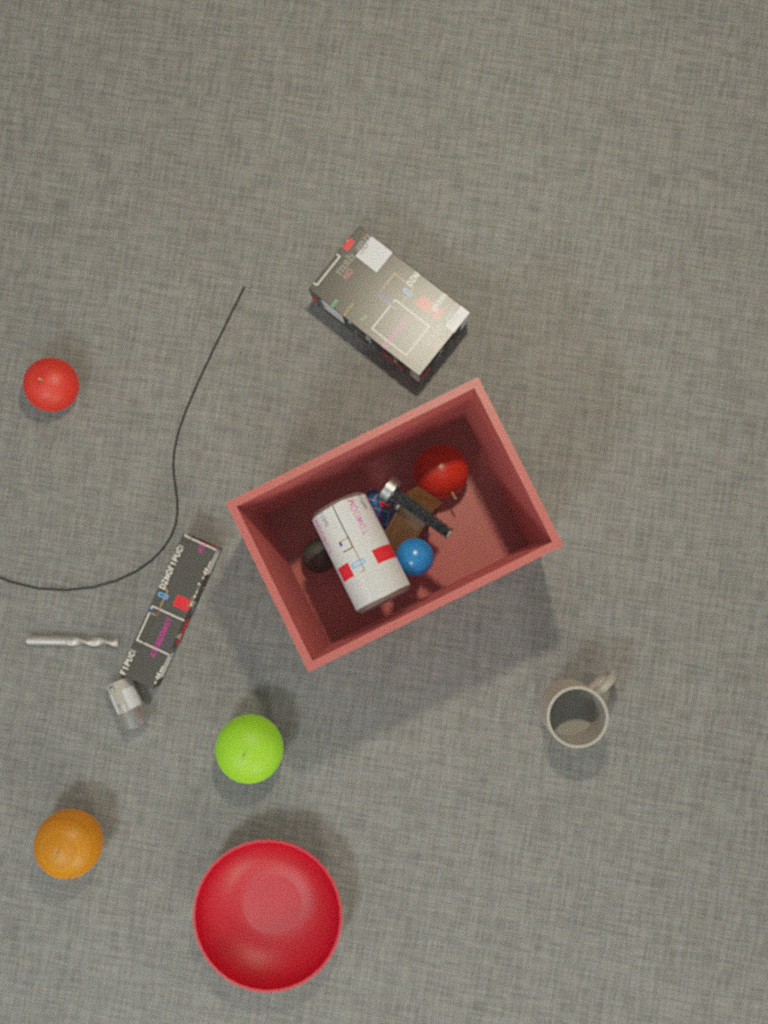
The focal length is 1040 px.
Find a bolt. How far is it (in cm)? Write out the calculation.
Pixel: (412, 506)
Edge pixels: (385, 486), (449, 534)
Span in the image = √((449 − 385)² + (534 − 486)²) = 80 px
Real span ≈ 8.9 cm
Distance from the camera = focal length × real span ÷ span in the image = 1040 × 8.9 ÷ 80 = 115.7 cm
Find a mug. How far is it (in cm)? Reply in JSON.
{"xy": [576, 710], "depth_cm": 130.5}
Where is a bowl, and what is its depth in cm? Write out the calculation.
Pixel: (267, 915)
Edge pixels: (214, 862), (320, 968)
Span in the image = √((320 − 214)² + (968 − 862)²) = 150 px
Real span ≈ 18.1 cm
Distance from the camera = focal length × real span ÷ span in the image = 1040 × 18.1 ÷ 150 = 125.5 cm
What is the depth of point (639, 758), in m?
1.304
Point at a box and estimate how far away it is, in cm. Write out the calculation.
Pixel: (171, 611)
Edge pixels: (138, 681), (203, 540)
Span in the image = √((203 − 138)² + (681 − 540)²) = 155 px
Real span ≈ 19.0 cm
Distance from the camera = focal length × real span ÷ span in the image = 1040 × 19.0 ÷ 155 = 127.5 cm
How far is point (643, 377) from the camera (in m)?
1.326
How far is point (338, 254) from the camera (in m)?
1.280
